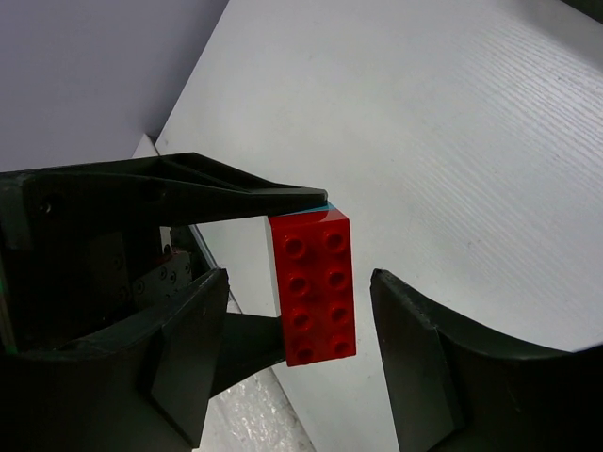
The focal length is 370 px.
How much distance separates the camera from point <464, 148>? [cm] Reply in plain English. Looking through the camera, point <464, 148> is about 31.5 centimetres away.
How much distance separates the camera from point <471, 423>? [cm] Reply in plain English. Looking through the camera, point <471, 423> is about 6.2 centimetres away.
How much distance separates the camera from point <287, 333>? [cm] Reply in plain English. Looking through the camera, point <287, 333> is about 15.7 centimetres away.
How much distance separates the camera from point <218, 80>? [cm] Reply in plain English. Looking through the camera, point <218, 80> is about 56.4 centimetres away.
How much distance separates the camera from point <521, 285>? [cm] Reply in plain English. Looking through the camera, point <521, 285> is about 27.8 centimetres away.
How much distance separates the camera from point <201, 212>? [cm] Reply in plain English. Looking through the camera, point <201, 212> is about 14.7 centimetres away.
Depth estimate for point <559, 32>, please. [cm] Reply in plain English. Measured from the camera, point <559, 32> is 27.7 centimetres away.
